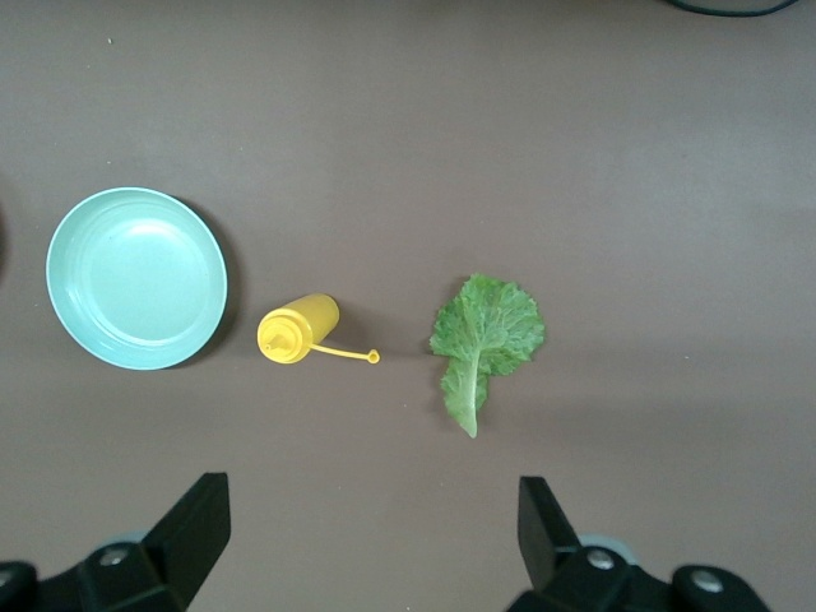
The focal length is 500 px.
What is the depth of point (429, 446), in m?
0.577
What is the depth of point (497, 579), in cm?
59.9
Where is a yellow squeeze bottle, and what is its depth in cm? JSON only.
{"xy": [293, 330], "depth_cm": 40.7}
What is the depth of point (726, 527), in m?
0.582
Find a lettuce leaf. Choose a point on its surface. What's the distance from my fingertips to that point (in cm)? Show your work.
Where the fingertips would meet: pixel (378, 487), depth ≈ 16.4 cm
Lettuce leaf: pixel (488, 328), depth ≈ 53.5 cm
Forward = object depth - fingertip depth = 53.5 - 16.4 = 37.1 cm
Right of the fingertips ≈ 9.5 cm
Down from the fingertips ≈ -3.8 cm
Total distance = sqrt(forward^2 + right^2 + down^2) = sqrt(37.1^2 + 9.5^2 + (-3.8)^2) = 38.5 cm
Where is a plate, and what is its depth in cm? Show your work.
Position in the image: (134, 264)
Edges: (136, 188), (136, 369)
Span in pixels = 369 - 188 = 181 px
True span ≈ 19.8 cm
Distance from the camera = focal length * true span / span in pixels = 500 * 19.8 / 181 = 54.7 cm
